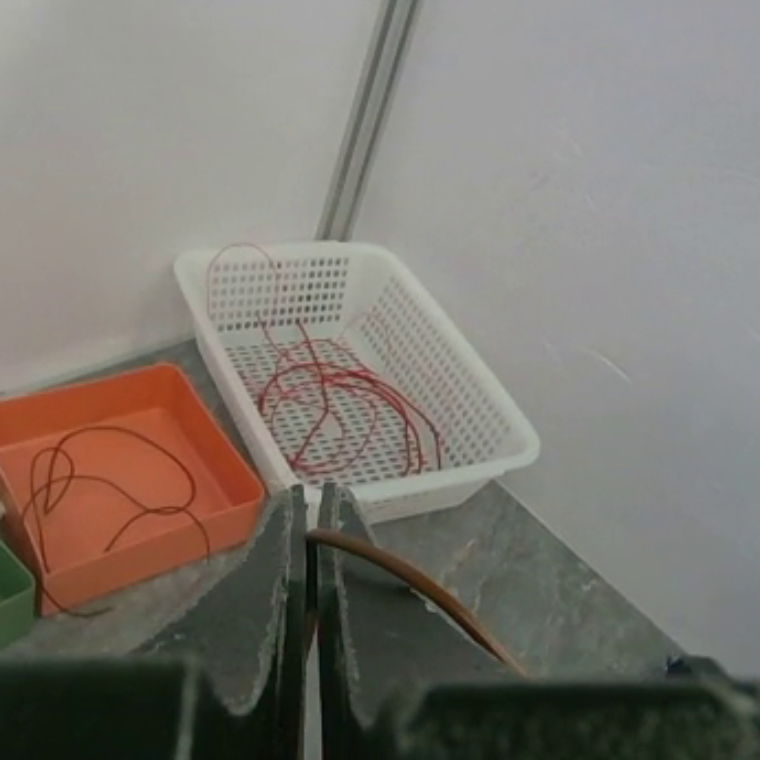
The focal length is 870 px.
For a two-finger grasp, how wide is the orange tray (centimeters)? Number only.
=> 20.8
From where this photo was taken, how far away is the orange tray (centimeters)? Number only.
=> 84.0
